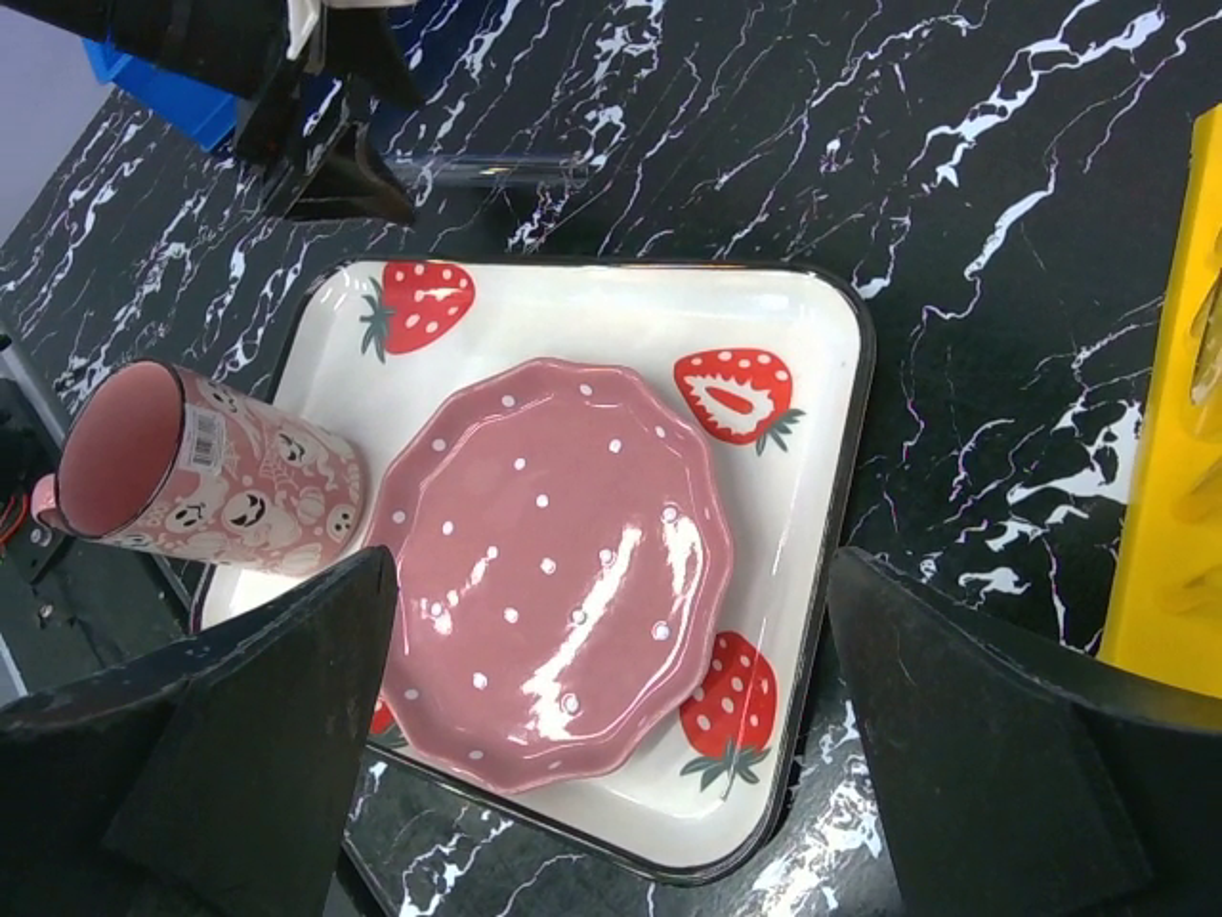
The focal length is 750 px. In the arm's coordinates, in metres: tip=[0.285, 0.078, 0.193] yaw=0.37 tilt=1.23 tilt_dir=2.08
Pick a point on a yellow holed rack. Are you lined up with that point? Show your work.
Yellow holed rack: at (1165, 612)
Where the gripper would land, going straight down: (780, 644)
Gap right in the picture ≈ 0.131 m
Gap up in the picture ≈ 0.004 m
Picture right, in the arm's axes = (cos(yaw), sin(yaw)) = (cos(0.37), sin(0.37)) = (0.932, 0.362)
Picture up, in the arm's axes = (-sin(yaw), cos(yaw)) = (-0.362, 0.932)
Move = gap right × picture right + gap up × picture up = 0.131 × (0.932, 0.362) + 0.004 × (-0.362, 0.932) = (0.121, 0.051) m
Goal = tip + move = (0.285, 0.078) + (0.121, 0.051) = (0.406, 0.129) m
Distance to move = √(0.121² + 0.051²) = 0.131 m
Lined up (within 0.02 m)? 0.131 ≥ 0.02, so no
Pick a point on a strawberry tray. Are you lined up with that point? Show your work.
Strawberry tray: at (757, 352)
Where the gripper would land, going straight down: (780, 644)
Gap right in the picture ≈ -0.001 m
Gap up in the picture ≈ 0.132 m
Picture right, in the arm's axes = (cos(yaw), sin(yaw)) = (cos(0.37), sin(0.37)) = (0.932, 0.362)
Picture up, in the arm's axes = (-sin(yaw), cos(yaw)) = (-0.362, 0.932)
Move = gap right × picture right + gap up × picture up = -0.001 × (0.932, 0.362) + 0.132 × (-0.362, 0.932) = (-0.049, 0.123) m
Goal = tip + move = (0.285, 0.078) + (-0.049, 0.123) = (0.236, 0.201) m
Distance to move = √((-0.049)² + 0.123²) = 0.132 m
Lined up (within 0.02 m)? 0.132 ≥ 0.02, so no
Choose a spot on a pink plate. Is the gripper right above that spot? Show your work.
Pink plate: at (548, 516)
Where the gripper would land, going straight down: (780, 644)
Gap right in the picture ≈ -0.104 m
Gap up in the picture ≈ 0.065 m
Picture right, in the arm's axes = (cos(yaw), sin(yaw)) = (cos(0.37), sin(0.37)) = (0.932, 0.362)
Picture up, in the arm's axes = (-sin(yaw), cos(yaw)) = (-0.362, 0.932)
Move = gap right × picture right + gap up × picture up = -0.104 × (0.932, 0.362) + 0.065 × (-0.362, 0.932) = (-0.120, 0.023) m
Goal = tip + move = (0.285, 0.078) + (-0.120, 0.023) = (0.165, 0.101) m
Distance to move = √((-0.120)² + 0.023²) = 0.122 m
Lined up (within 0.02 m)? 0.122 ≥ 0.02, so no
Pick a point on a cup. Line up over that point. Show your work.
Cup: at (180, 467)
Where the gripper would land, going straight down: (780, 644)
Gap right in the picture ≈ -0.228 m
Gap up in the picture ≈ 0.075 m
Picture right, in the arm's axes = (cos(yaw), sin(yaw)) = (cos(0.37), sin(0.37)) = (0.932, 0.362)
Picture up, in the arm's axes = (-sin(yaw), cos(yaw)) = (-0.362, 0.932)
Move = gap right × picture right + gap up × picture up = -0.228 × (0.932, 0.362) + 0.075 × (-0.362, 0.932) = (-0.240, -0.013) m
Goal = tip + move = (0.285, 0.078) + (-0.240, -0.013) = (0.045, 0.065) m
Distance to move = √((-0.240)² + (-0.013)²) = 0.240 m
Lined up to begin with (within 0.02 m)? 0.240 ≥ 0.02, so no
